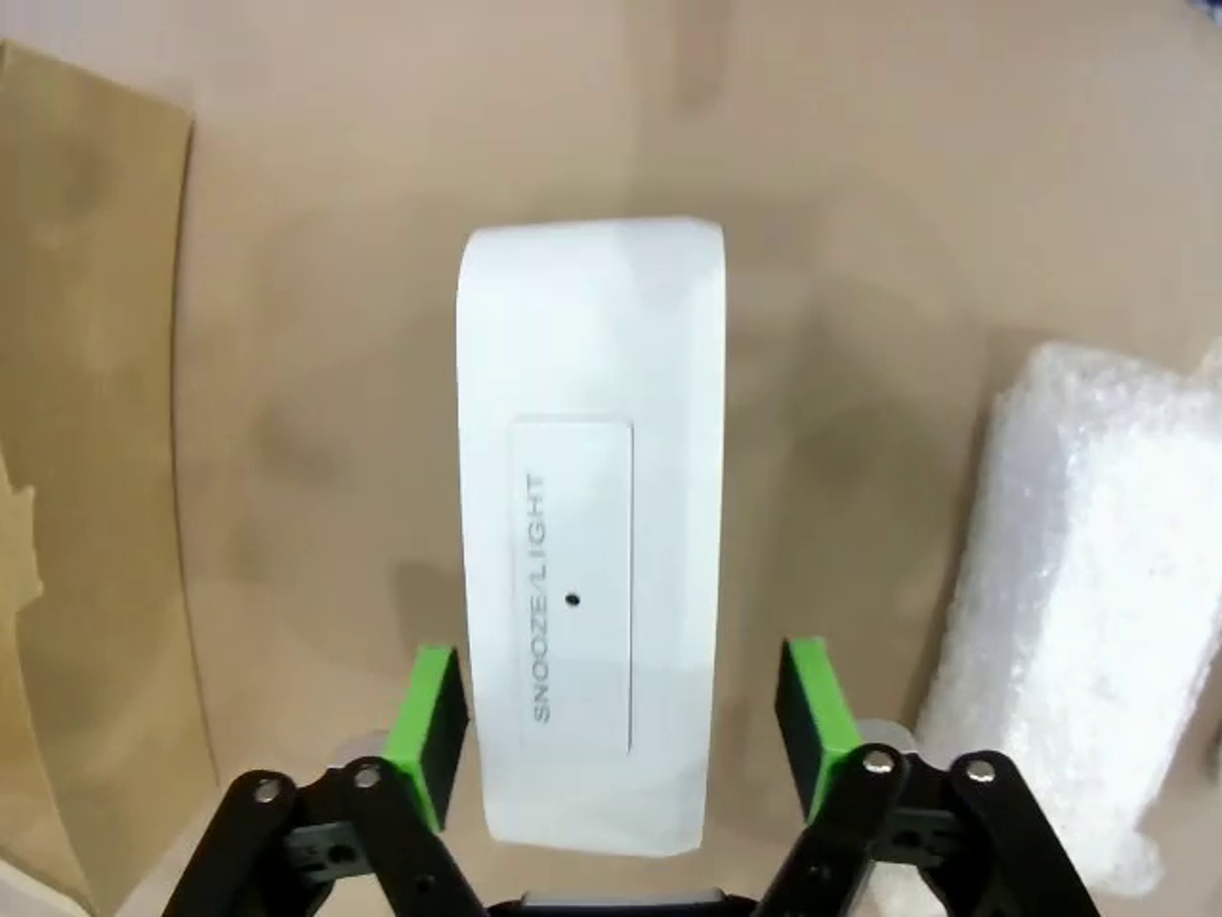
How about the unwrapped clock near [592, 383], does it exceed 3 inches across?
no

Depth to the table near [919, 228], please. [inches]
7.0 inches

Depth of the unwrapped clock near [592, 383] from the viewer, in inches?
4.6 inches

